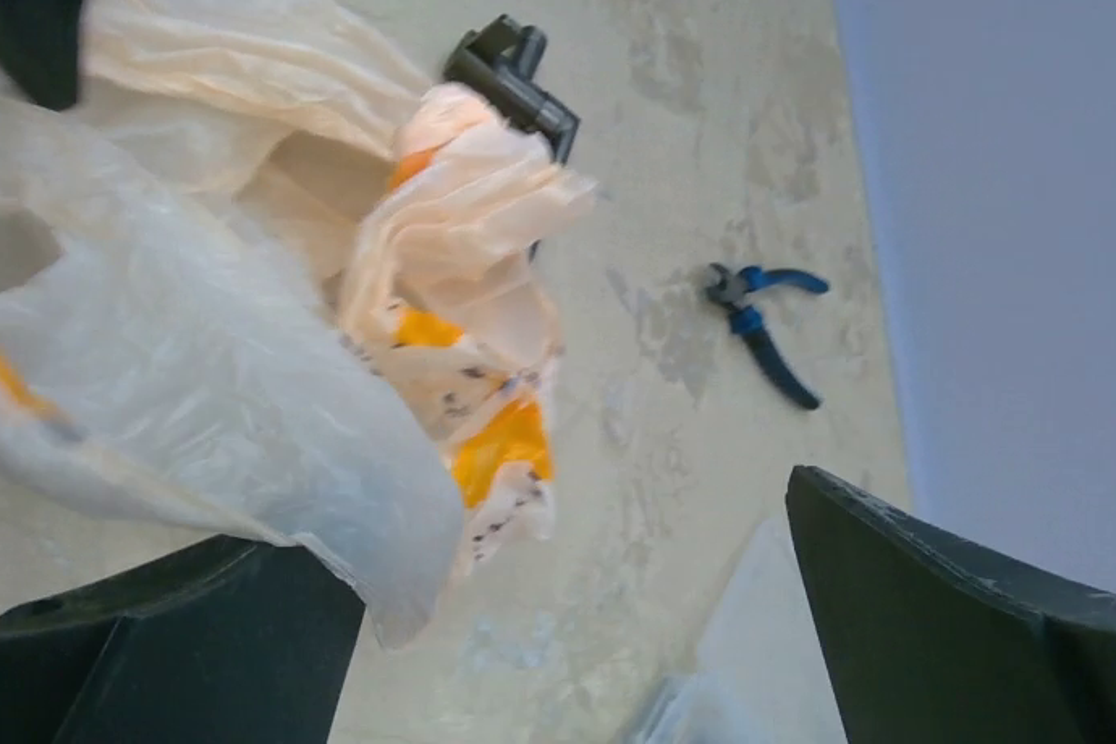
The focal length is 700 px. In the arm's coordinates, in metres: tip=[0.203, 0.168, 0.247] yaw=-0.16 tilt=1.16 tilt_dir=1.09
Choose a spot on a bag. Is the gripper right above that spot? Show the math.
Bag: at (225, 81)
Spot straight below the gripper: (290, 516)
Offset right in the image ≈ -0.063 m
Offset up in the image ≈ 0.157 m
Image right, in the arm's axes = (cos(yaw), sin(yaw)) = (cos(-0.16), sin(-0.16)) = (0.987, -0.159)
Image up, in the arm's axes = (-sin(yaw), cos(yaw)) = (0.159, 0.987)
Move = offset right * image right + offset up * image up = -0.063 * (0.987, -0.159) + 0.157 * (0.159, 0.987) = (-0.037, 0.165) m
Goal = tip + move = (0.203, 0.168) + (-0.037, 0.165) = (0.166, 0.333) m
Distance to move = sqrt((-0.037)^2 + 0.165^2) = 0.169 m
Lined up (within 0.02 m)? 0.169 >= 0.02, so no
